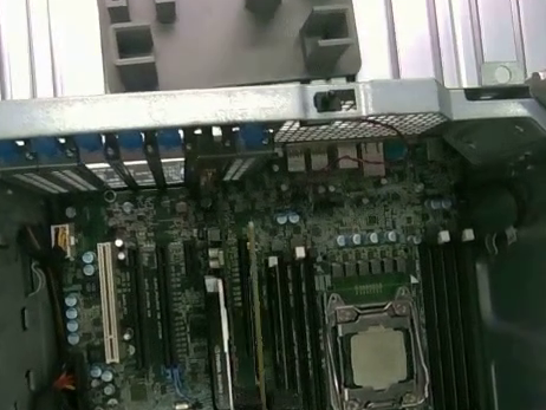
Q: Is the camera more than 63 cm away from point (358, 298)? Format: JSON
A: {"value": false}
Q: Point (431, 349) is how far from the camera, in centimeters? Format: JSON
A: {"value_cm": 37.4}
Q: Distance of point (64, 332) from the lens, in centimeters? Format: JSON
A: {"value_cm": 32.1}
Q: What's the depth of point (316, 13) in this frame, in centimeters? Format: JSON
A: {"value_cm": 35.8}
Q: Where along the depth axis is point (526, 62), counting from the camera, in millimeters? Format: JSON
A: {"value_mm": 437}
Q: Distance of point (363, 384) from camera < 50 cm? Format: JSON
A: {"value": true}
